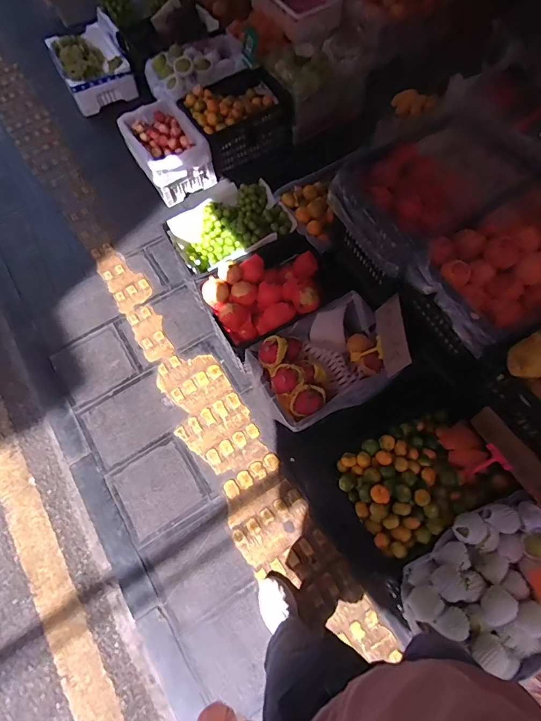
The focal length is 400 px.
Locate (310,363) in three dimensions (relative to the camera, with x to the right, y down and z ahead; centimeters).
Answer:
(14.6, 1.1, 147.0)

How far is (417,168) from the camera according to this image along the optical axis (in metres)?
1.26

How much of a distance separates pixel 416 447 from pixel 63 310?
162.4 cm

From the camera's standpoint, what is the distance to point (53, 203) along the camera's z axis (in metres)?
2.16

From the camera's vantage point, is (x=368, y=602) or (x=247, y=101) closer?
(x=368, y=602)

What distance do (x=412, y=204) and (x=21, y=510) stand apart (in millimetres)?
1849

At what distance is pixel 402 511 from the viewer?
1.15 meters

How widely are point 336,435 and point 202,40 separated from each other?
2.37m

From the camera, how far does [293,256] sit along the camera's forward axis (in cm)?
162.2

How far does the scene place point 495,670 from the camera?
100.1 cm

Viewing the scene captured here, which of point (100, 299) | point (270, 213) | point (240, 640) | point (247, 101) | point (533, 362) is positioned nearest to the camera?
point (533, 362)

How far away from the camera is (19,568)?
1.57 meters

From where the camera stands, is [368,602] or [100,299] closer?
[368,602]

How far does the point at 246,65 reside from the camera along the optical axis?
86.35 inches

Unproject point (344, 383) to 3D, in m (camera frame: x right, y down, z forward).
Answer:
(0.270, 0.084, 1.479)

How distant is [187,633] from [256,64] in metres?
2.63

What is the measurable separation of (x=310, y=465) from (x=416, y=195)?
0.99 m

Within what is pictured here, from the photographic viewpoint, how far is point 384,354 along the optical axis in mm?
1401

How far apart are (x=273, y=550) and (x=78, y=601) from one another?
77.5 cm

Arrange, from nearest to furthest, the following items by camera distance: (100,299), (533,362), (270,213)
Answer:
(533,362) → (270,213) → (100,299)

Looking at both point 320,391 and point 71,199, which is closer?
point 320,391

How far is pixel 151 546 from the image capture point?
143.9 cm

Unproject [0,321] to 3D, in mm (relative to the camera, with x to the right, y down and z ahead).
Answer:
(-1289, -188, 1927)
